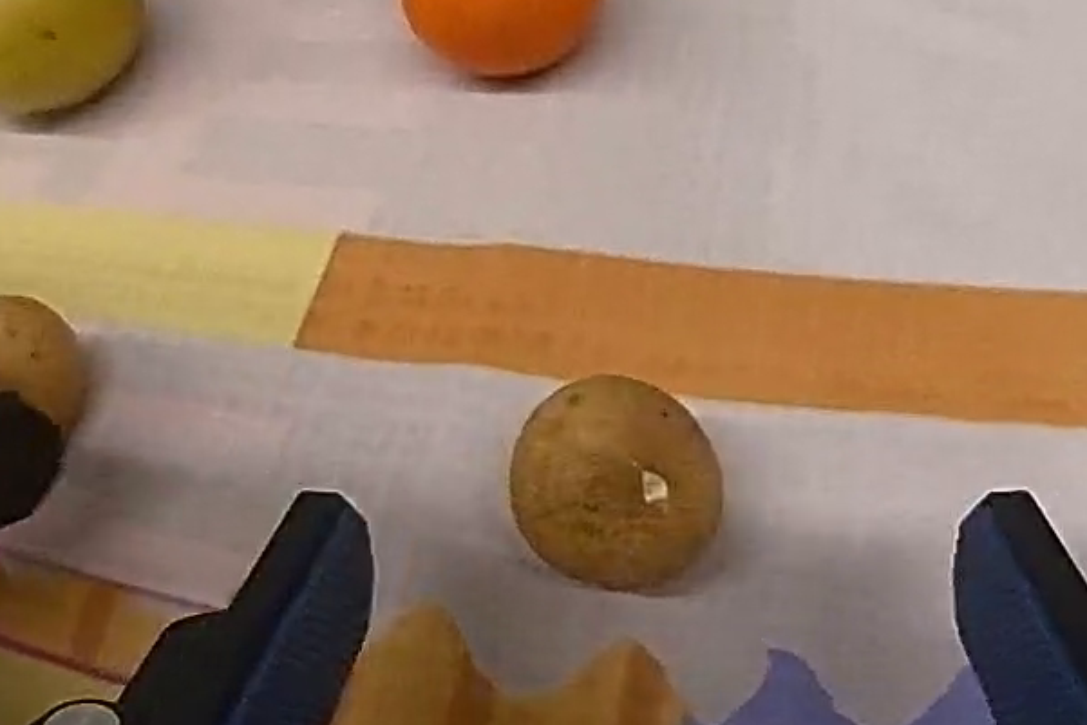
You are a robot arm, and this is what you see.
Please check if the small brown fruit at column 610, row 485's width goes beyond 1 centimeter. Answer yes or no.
Yes

